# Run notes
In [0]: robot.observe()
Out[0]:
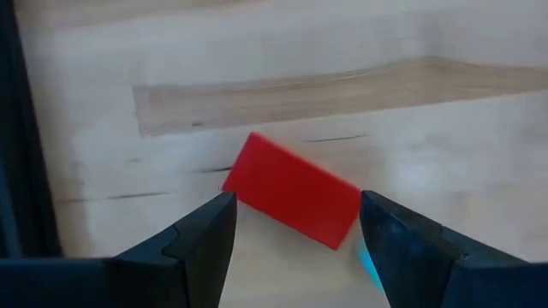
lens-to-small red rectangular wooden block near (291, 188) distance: 12.3 cm
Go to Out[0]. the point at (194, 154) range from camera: 14.0 cm
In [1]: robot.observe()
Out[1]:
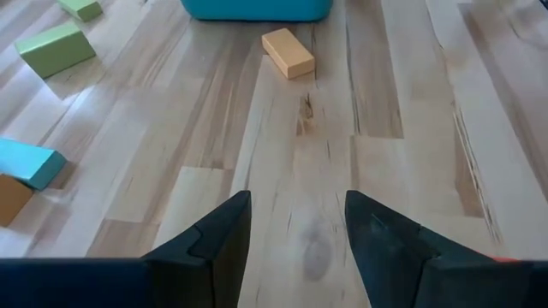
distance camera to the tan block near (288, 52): 27.3 cm
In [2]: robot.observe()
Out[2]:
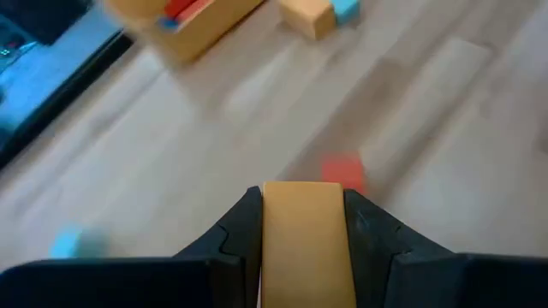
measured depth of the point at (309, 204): 10.1 cm
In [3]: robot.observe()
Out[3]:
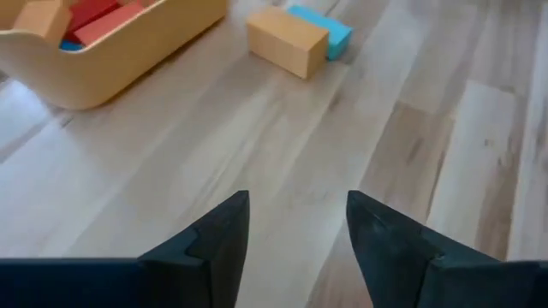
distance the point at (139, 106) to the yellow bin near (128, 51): 4.0 cm
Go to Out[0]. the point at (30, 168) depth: 13.8 cm
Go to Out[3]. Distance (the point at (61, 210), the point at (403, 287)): 19.8 cm
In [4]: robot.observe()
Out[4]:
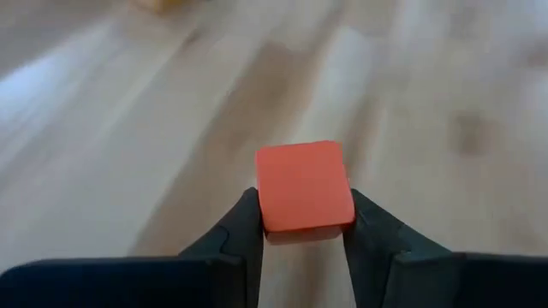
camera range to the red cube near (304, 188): 9.1 cm
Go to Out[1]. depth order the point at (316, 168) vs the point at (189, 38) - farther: The point at (189, 38)
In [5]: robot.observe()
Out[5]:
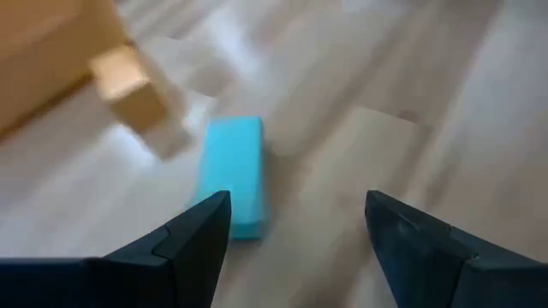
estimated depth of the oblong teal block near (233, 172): 12.8 cm
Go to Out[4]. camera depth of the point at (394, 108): 18.0 cm
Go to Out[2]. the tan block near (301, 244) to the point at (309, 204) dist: 1.4 cm
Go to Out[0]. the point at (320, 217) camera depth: 12.4 cm
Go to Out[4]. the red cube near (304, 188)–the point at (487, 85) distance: 19.7 cm
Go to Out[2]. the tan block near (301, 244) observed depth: 9.5 cm
